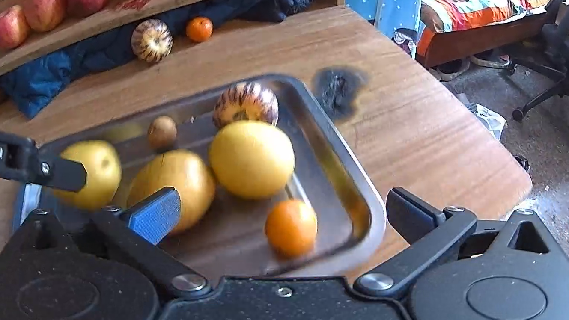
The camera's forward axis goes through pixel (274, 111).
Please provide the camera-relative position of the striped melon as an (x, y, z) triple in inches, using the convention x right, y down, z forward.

(-1.1, -0.3, 9.6)

